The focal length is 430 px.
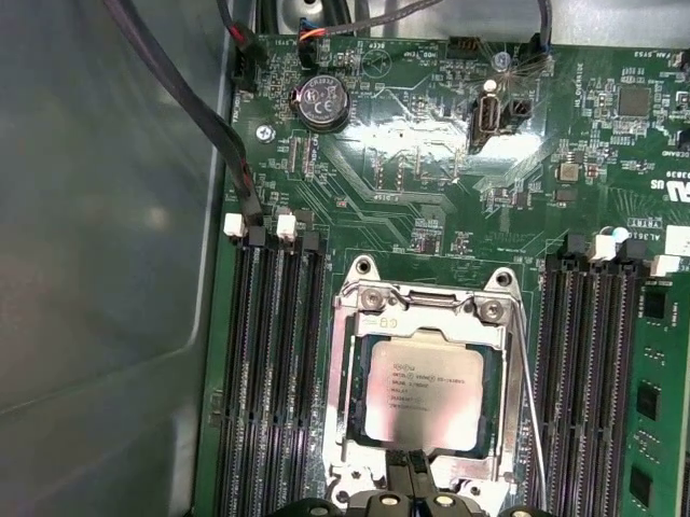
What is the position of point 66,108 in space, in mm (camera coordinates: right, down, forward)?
(-63, -35, 97)

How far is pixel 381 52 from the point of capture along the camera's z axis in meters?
0.18

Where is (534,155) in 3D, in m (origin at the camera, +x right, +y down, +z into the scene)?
(0.075, -0.043, 0.170)

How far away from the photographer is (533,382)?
165 mm

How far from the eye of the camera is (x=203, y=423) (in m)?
0.18

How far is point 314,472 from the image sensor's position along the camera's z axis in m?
0.17

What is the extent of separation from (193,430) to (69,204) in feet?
0.38

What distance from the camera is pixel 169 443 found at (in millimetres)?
167

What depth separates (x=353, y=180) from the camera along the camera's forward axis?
177mm

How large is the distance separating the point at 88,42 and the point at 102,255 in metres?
0.05

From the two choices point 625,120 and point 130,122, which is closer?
point 130,122

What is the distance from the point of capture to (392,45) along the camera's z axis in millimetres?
176

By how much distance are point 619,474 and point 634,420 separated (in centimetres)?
2.2

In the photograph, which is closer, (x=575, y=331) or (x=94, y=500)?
(x=94, y=500)

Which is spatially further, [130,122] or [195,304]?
[195,304]

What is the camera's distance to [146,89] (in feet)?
0.41

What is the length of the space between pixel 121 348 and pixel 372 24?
14.1 centimetres

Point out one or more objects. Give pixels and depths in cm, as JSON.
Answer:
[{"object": "cpu cover", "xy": [431, 315], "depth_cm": 16.6}]
